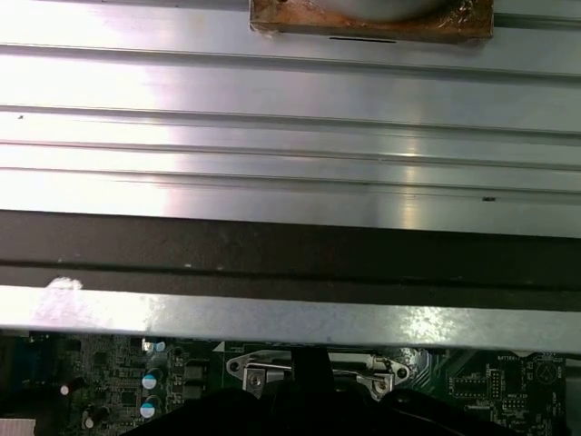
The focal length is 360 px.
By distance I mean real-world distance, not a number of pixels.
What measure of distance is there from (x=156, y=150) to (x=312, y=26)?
0.128 m

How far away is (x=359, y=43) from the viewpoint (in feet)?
0.777

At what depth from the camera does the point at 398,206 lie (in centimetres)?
23.9

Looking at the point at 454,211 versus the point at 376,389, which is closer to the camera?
the point at 376,389

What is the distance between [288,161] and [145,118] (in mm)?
97

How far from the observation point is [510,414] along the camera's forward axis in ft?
0.666

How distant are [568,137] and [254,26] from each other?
0.224 meters

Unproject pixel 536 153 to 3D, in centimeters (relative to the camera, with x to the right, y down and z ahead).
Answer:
(16.8, -4.7, 24.2)

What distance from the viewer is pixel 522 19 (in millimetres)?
239

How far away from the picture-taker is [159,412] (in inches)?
7.72

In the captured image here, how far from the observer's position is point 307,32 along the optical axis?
0.234m

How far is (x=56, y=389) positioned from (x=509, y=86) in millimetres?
333

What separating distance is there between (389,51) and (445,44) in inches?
1.49

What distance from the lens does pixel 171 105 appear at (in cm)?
23.3

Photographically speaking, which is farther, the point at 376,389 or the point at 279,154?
the point at 279,154

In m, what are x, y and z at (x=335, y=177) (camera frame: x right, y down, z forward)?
(0.031, -0.029, 0.239)

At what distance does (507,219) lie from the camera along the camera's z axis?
0.239 metres

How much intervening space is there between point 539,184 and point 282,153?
17.6 centimetres

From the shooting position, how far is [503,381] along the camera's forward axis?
0.204 meters

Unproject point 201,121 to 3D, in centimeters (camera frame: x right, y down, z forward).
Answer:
(-5.7, -6.6, 23.6)

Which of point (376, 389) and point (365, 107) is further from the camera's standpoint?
point (365, 107)
